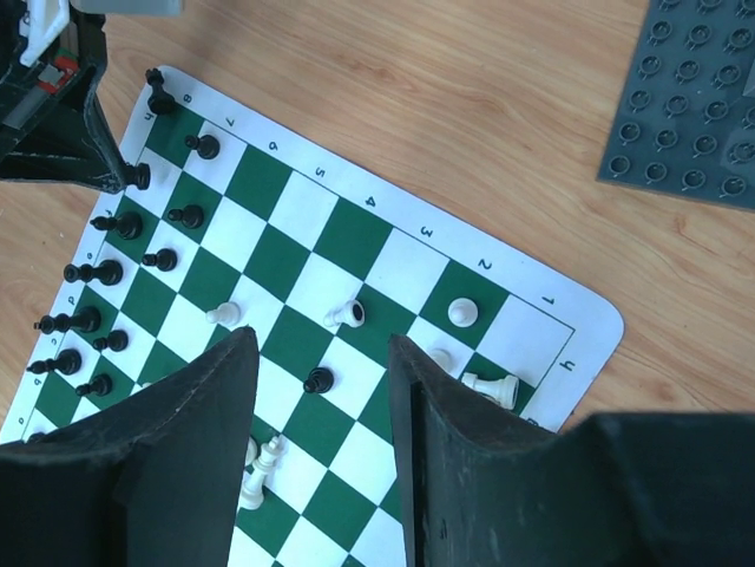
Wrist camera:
the black pawn at x=163, y=260 lateral displacement from the jaws	left by 114 mm
the board at x=315, y=236 side-to-side offset from the jaws	left by 10 mm
the board at x=315, y=236 along-axis distance ahead of gripper	137 mm
